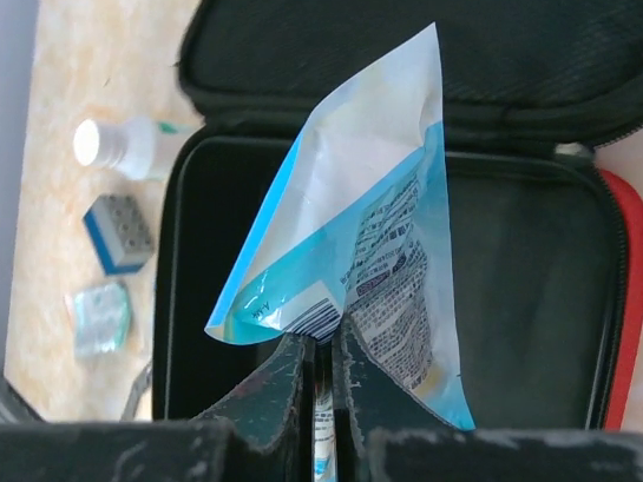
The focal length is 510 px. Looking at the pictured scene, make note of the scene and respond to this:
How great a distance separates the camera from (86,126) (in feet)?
1.126

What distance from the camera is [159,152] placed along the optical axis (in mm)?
367

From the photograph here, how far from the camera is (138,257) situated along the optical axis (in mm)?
463

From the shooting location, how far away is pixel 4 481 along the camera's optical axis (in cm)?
3.2

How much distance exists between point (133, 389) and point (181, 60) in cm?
33.7

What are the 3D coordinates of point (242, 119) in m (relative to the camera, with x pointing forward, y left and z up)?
(0.266, 0.040, 0.062)

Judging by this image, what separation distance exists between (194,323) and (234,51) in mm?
173

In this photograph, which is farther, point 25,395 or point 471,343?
point 25,395

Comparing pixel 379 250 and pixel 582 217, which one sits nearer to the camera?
pixel 379 250

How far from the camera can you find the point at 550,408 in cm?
25.7

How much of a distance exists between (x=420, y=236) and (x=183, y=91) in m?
0.199

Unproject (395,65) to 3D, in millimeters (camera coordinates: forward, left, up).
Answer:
(119, -18, 41)

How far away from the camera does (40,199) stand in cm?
59.2

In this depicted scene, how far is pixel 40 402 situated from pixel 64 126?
1.085 feet

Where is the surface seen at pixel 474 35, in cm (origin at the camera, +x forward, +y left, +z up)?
(19.9, -6.1, 8.1)

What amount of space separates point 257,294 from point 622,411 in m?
0.202

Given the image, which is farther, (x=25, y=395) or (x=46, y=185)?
(x=25, y=395)

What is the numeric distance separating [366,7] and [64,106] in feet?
1.411

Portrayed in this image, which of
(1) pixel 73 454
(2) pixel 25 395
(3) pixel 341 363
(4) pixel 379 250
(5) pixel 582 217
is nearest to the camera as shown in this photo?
(1) pixel 73 454

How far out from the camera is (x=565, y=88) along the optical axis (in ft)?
0.563

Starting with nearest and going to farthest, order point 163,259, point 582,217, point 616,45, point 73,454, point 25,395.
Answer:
point 73,454 → point 616,45 → point 582,217 → point 163,259 → point 25,395

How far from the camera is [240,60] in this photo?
0.898ft

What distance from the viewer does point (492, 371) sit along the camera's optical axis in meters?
0.276
